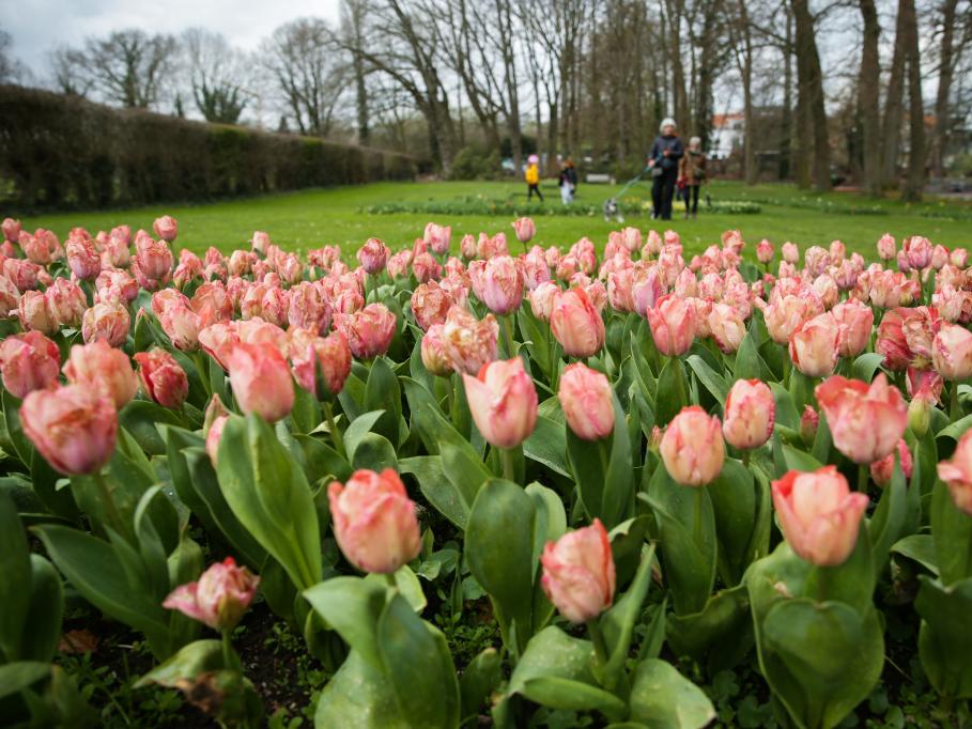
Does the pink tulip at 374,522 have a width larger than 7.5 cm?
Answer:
Nope
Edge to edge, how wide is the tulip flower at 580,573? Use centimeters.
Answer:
4.8 cm
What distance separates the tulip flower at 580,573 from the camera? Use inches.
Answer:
23.1 in
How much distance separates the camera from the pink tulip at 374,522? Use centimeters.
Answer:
57.3 cm
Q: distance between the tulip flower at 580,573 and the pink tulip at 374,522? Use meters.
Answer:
0.138 m
